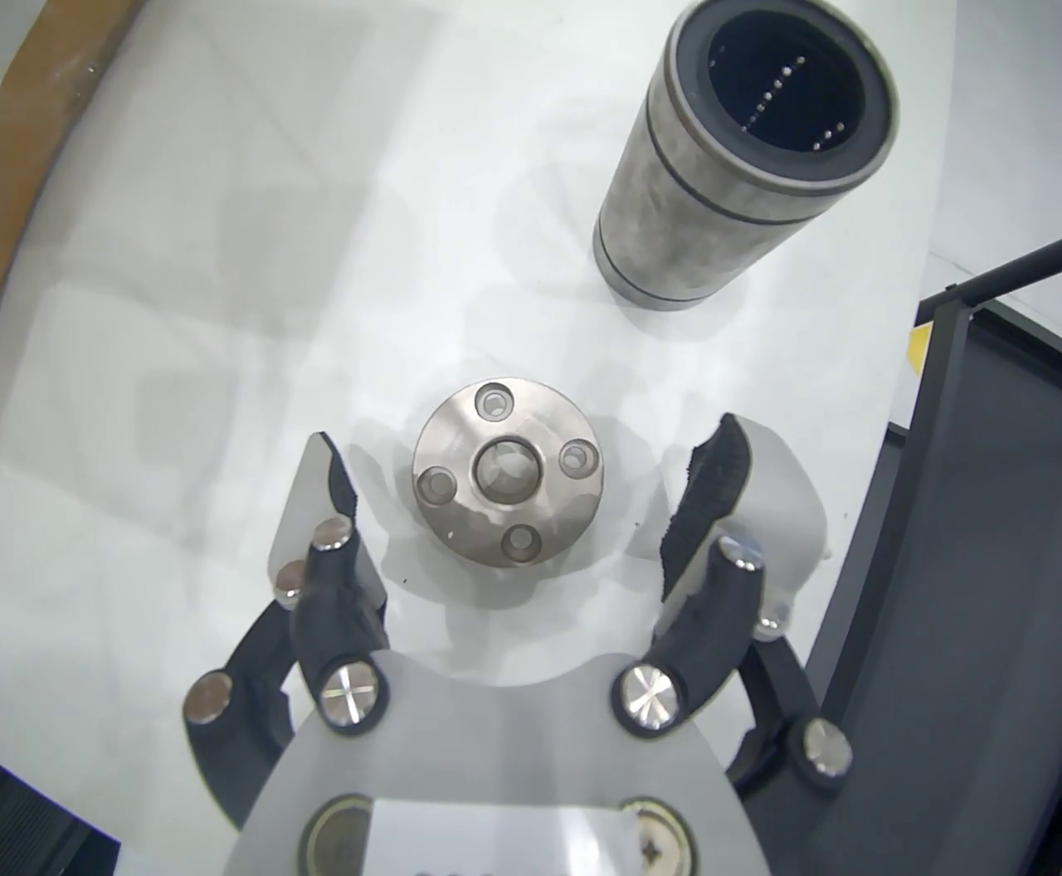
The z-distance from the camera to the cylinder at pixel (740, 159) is 71 mm.
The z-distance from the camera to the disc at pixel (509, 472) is 122 mm.
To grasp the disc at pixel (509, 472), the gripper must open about 56 mm.
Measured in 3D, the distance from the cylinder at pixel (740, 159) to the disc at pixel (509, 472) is 94 mm.
